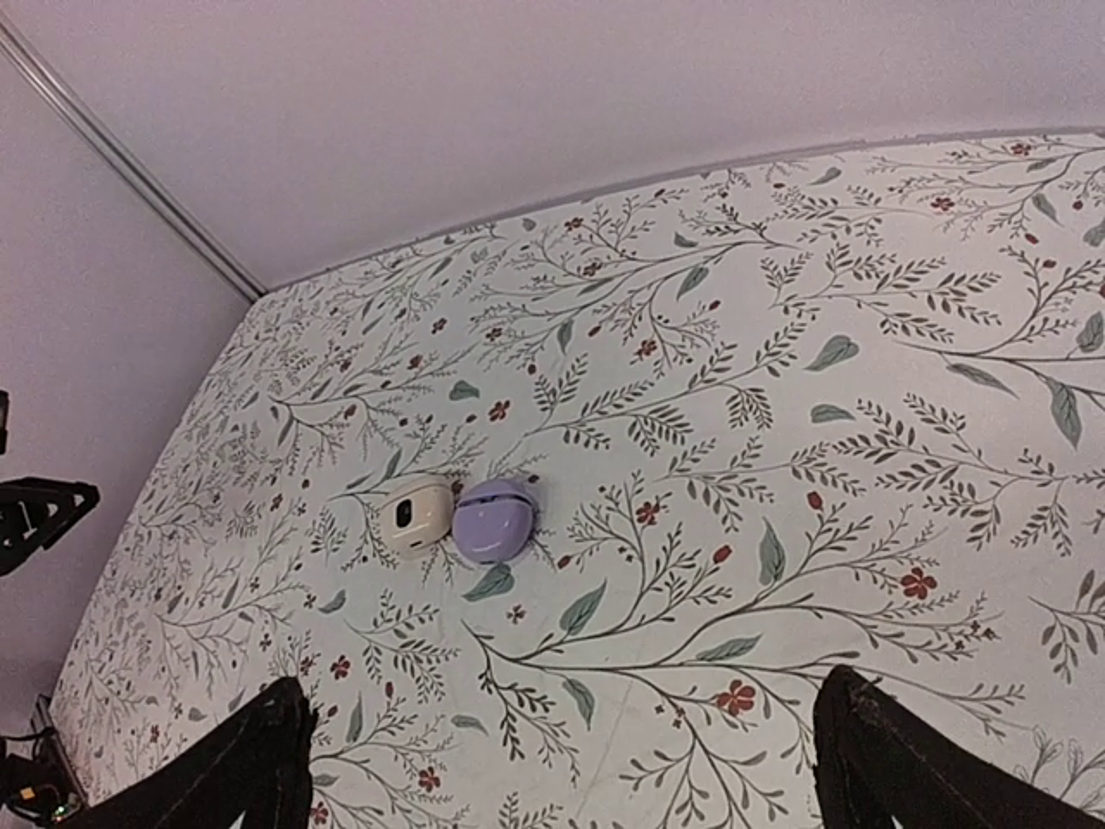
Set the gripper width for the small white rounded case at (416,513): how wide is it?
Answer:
About 5.3 cm across.
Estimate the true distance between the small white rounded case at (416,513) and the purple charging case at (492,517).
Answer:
Straight line: 5.8 cm.
